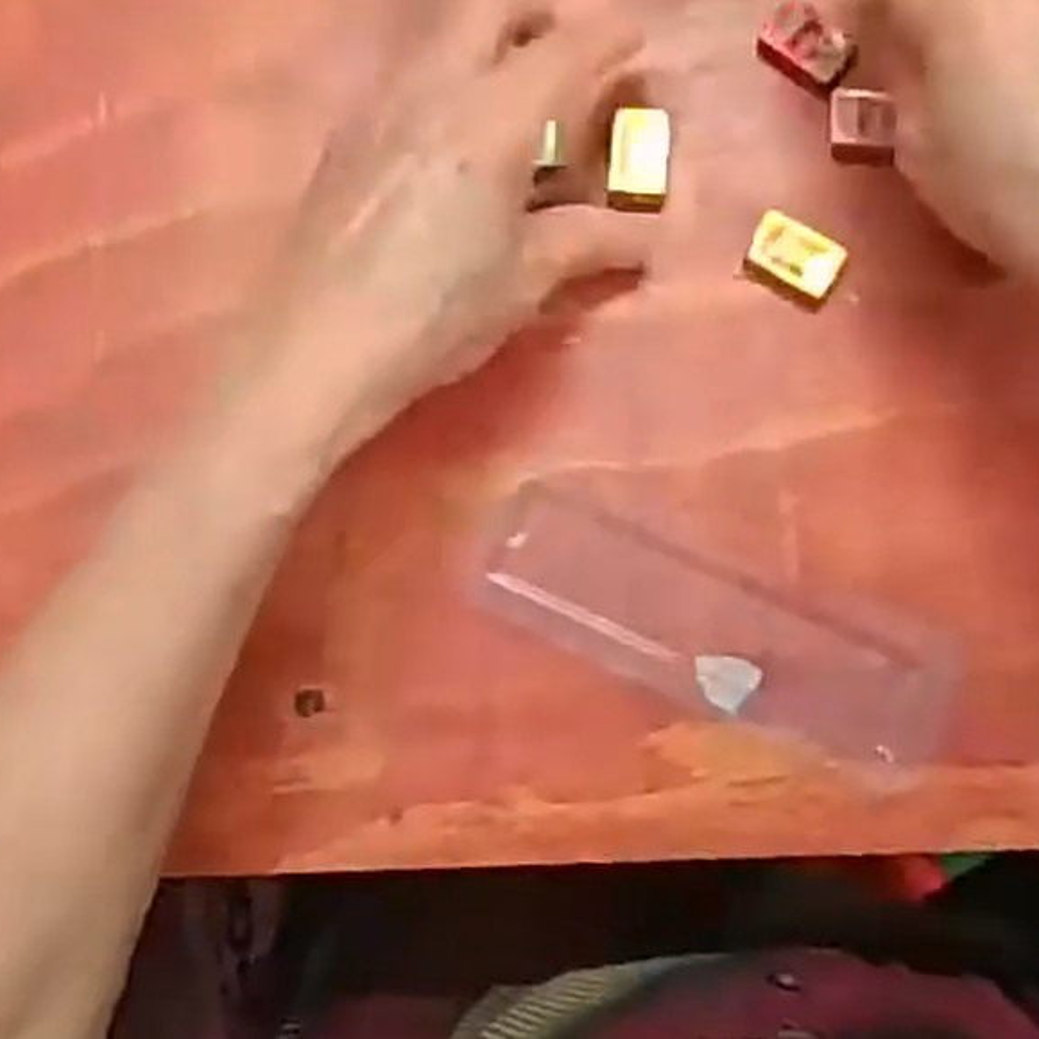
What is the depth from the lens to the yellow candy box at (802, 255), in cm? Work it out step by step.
Edges: (753, 231), (838, 279)
Real size across the view ~ 2.8 cm
Size in the image = sqrt((838 - 753)**2 + (279 - 231)**2) = 98 px
Focal length ~ 1440 px
Distance = focal length * real size / size in the image = 1440 * 2.8 / 98 = 41.1 cm
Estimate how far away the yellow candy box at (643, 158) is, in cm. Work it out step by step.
Edges: (642, 107), (635, 210)
Real size across the view ~ 3.0 cm
Size in the image = sqrt((642 - 635)**2 + (210 - 107)**2) = 103 px
Distance = focal length * real size / size in the image = 1440 * 3.0 / 103 = 41.9 cm
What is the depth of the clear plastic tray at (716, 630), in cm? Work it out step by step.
Edges: (481, 537), (949, 730)
Real size across the view ~ 14.0 cm
Size in the image = sqrt((949 - 481)**2 + (730 - 537)**2) = 506 px
Distance = focal length * real size / size in the image = 1440 * 14.0 / 506 = 39.8 cm
